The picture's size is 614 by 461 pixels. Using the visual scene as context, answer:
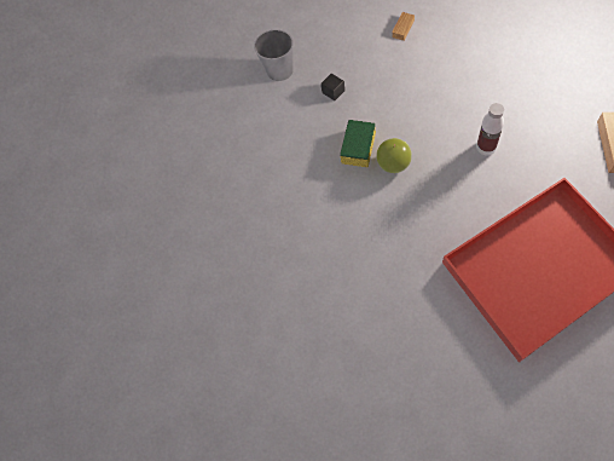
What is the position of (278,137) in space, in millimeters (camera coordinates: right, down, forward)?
(-63, -213, 1316)

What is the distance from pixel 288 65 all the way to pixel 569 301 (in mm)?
803

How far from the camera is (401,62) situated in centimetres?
136.4

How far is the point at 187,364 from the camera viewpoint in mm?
1131

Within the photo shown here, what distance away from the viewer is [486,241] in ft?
3.76

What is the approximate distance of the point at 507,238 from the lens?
3.752 ft

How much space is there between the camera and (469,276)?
1.12 meters

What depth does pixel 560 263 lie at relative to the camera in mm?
1109

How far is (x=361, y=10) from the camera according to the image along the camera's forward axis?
1.45 meters

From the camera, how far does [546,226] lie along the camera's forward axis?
114.3cm

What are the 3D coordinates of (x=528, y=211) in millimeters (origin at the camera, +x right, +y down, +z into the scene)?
(463, -39, 1162)

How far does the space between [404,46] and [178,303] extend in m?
0.80

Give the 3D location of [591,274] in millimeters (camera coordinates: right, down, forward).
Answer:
(560, 87, 1092)

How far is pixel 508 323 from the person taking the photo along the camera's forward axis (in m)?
1.08
